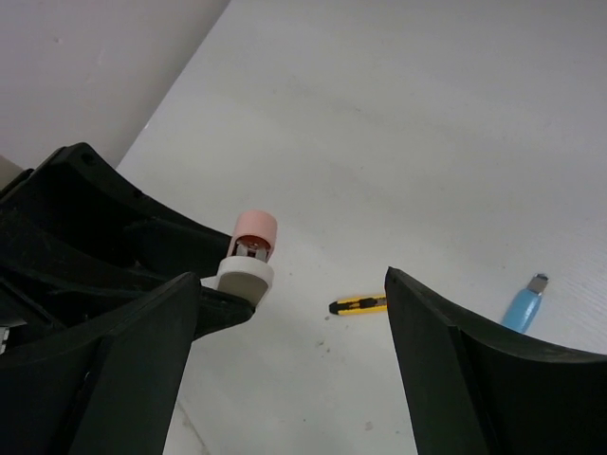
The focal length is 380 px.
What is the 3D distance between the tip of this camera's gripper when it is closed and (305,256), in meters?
0.284

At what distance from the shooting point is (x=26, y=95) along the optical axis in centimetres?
59.0

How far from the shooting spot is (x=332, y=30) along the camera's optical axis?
52.2 cm

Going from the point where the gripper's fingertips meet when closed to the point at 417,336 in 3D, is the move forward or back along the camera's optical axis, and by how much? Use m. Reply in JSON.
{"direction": "back", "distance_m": 0.042}

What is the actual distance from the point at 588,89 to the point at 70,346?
42.6 cm

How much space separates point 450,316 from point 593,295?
27.3 cm

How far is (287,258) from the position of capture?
0.445 metres

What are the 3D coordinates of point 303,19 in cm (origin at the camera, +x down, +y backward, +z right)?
(-31.8, -56.0, -0.2)

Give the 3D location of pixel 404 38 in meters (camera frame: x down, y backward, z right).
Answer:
(-0.235, -0.455, 0.121)

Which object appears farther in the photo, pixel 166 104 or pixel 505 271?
pixel 166 104

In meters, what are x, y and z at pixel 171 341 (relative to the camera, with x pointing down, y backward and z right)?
(0.035, -0.116, -0.042)

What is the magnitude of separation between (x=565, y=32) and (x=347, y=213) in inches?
10.85

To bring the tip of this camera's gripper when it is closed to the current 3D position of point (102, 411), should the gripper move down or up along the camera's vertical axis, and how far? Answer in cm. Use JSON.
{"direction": "down", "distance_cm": 1.9}

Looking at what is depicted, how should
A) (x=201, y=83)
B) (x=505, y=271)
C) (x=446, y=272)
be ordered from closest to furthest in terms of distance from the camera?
(x=505, y=271) → (x=446, y=272) → (x=201, y=83)

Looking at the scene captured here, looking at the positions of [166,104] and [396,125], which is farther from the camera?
[166,104]

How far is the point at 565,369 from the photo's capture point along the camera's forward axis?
0.046 metres

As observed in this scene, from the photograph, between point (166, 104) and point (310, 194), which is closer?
point (310, 194)

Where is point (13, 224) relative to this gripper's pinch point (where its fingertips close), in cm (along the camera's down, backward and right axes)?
(-2.2, -0.8, -11.8)

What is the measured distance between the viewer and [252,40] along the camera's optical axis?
608mm

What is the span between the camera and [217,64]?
637 mm

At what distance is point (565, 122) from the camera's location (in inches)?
13.21

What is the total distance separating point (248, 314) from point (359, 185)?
10.26 inches

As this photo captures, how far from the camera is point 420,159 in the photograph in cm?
39.7

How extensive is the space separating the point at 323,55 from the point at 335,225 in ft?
0.831

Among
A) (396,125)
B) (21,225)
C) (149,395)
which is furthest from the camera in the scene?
(396,125)

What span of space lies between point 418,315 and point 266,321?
346 millimetres

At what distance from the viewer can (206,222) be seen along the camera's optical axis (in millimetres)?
534
